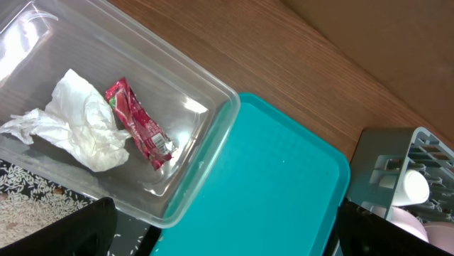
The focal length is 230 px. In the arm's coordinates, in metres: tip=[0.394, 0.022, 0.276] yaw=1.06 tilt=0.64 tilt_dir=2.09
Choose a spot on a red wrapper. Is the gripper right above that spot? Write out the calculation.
Red wrapper: pixel (153, 143)
Where the gripper would land: (162, 164)
Error right in the picture: about -0.017 m
Error up in the picture: about 0.032 m
Picture right, in the arm's axes = (cos(yaw), sin(yaw)) = (cos(1.06), sin(1.06)) = (0.489, 0.872)
Picture up, in the arm's axes = (-sin(yaw), cos(yaw)) = (-0.872, 0.489)
Move = error right * picture right + error up * picture up = -0.017 * (0.489, 0.872) + 0.032 * (-0.872, 0.489) = (-0.036, 0.001) m
New position = tip + move = (0.394, 0.022) + (-0.036, 0.001) = (0.358, 0.023) m
Distance to move = sqrt((-0.036)^2 + 0.001^2) = 0.036 m
Lined up (within 0.02 m)? 0.036 >= 0.02, so no
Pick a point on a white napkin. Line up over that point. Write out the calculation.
White napkin: pixel (74, 124)
Where the gripper would land: (162, 164)
Error right in the picture: about -0.112 m
Error up in the picture: about 0.054 m
Picture right, in the arm's axes = (cos(yaw), sin(yaw)) = (cos(1.06), sin(1.06)) = (0.489, 0.872)
Picture up, in the arm's axes = (-sin(yaw), cos(yaw)) = (-0.872, 0.489)
Move = error right * picture right + error up * picture up = -0.112 * (0.489, 0.872) + 0.054 * (-0.872, 0.489) = (-0.102, -0.071) m
New position = tip + move = (0.394, 0.022) + (-0.102, -0.071) = (0.292, -0.049) m
Distance to move = sqrt((-0.102)^2 + (-0.071)^2) = 0.124 m
Already lined up (within 0.02 m)? 0.124 >= 0.02, so no
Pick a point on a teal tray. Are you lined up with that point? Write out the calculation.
Teal tray: pixel (262, 210)
Where the gripper would land: (162, 164)
Error right in the picture: about 0.175 m
Error up in the picture: about -0.084 m
Picture right, in the arm's axes = (cos(yaw), sin(yaw)) = (cos(1.06), sin(1.06)) = (0.489, 0.872)
Picture up, in the arm's axes = (-sin(yaw), cos(yaw)) = (-0.872, 0.489)
Move = error right * picture right + error up * picture up = 0.175 * (0.489, 0.872) + (-0.084) * (-0.872, 0.489) = (0.159, 0.112) m
New position = tip + move = (0.394, 0.022) + (0.159, 0.112) = (0.553, 0.134) m
Distance to move = sqrt(0.159^2 + 0.112^2) = 0.194 m
Lined up (within 0.02 m)? 0.194 >= 0.02, so no
